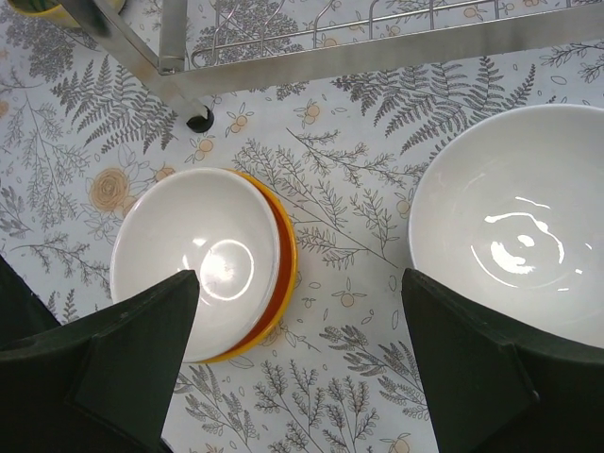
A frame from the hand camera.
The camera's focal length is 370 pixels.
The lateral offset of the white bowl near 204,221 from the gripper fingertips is 0.07 metres to the left.
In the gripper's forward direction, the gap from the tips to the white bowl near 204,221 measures 0.09 metres.
